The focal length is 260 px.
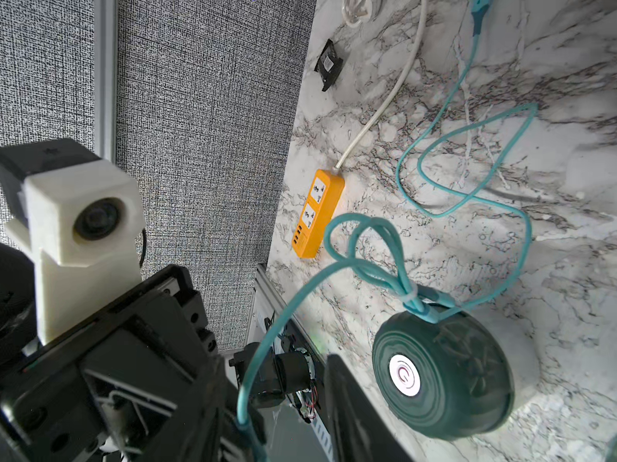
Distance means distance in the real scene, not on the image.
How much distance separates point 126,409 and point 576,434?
0.309 meters

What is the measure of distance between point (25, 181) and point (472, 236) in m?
0.334

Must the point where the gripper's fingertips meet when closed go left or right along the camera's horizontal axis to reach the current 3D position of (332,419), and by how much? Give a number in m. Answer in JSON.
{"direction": "right", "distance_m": 0.019}

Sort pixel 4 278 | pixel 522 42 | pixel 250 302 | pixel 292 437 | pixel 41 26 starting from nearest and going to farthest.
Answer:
pixel 4 278
pixel 522 42
pixel 41 26
pixel 292 437
pixel 250 302

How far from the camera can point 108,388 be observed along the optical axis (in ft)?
0.328

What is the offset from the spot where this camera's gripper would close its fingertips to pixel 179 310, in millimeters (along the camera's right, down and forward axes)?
(-56, -9, 33)

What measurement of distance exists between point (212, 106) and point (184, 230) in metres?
0.290

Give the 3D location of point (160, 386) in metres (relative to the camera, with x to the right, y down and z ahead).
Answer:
(-0.061, 0.060, 0.100)

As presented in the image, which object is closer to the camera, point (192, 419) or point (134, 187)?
point (192, 419)

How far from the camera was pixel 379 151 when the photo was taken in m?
0.391

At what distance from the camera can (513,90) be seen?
0.263 metres

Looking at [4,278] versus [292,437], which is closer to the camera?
[4,278]

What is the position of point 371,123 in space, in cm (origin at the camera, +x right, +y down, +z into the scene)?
(9.1, -15.0, 39.8)

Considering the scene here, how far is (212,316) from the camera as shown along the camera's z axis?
0.755m

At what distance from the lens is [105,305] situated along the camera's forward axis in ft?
0.399

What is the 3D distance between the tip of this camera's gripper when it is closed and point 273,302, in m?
0.604

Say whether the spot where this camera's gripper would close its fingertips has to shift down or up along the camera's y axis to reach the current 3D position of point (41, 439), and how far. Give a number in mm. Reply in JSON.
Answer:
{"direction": "down", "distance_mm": 27}

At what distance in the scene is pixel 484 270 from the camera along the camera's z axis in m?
0.278

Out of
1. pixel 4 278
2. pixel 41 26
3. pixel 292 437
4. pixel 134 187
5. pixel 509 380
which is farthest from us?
pixel 292 437

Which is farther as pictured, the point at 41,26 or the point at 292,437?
the point at 292,437

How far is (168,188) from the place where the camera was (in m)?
0.575

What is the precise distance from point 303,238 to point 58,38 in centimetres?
54.9

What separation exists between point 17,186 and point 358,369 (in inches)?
16.91

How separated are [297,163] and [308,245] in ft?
0.670

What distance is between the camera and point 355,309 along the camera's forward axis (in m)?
0.421

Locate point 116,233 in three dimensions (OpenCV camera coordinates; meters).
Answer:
(-0.076, 0.001, 0.093)

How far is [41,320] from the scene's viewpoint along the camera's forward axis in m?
0.097
